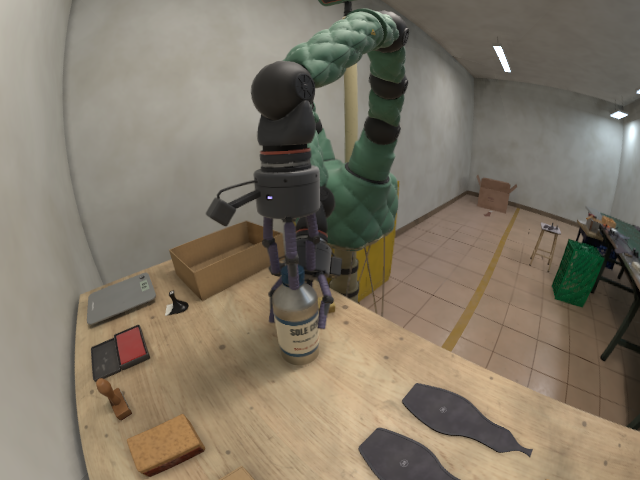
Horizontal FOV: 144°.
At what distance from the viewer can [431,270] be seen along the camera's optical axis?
234.7cm

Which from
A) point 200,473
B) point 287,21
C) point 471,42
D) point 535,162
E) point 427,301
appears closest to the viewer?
point 200,473

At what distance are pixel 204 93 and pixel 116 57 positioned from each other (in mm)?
546

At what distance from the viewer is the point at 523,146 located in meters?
3.874

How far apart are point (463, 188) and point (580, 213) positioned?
282.2cm

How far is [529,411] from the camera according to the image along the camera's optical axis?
0.253 meters

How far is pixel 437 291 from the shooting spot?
2.030 meters

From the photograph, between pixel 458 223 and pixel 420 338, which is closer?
pixel 420 338

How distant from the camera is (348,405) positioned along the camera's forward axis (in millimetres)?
336

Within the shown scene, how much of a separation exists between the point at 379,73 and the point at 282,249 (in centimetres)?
55.6

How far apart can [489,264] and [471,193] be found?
3.477 metres

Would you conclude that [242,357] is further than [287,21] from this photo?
No

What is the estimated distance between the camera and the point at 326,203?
1.608 feet

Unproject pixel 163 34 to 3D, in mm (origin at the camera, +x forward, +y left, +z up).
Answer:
(825, 801, 1052)

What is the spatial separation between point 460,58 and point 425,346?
4.788 meters

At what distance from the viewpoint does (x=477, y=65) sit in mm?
3239

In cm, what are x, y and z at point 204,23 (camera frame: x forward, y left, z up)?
(93.9, 63.5, 119.0)

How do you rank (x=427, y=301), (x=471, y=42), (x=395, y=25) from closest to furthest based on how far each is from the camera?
(x=395, y=25) → (x=427, y=301) → (x=471, y=42)

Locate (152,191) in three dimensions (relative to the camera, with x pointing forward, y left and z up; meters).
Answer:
(1.105, 0.866, 0.251)

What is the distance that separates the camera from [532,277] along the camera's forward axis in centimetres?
206.2

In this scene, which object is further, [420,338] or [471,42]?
[471,42]

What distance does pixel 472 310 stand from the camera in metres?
1.754

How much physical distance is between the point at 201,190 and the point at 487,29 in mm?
3493
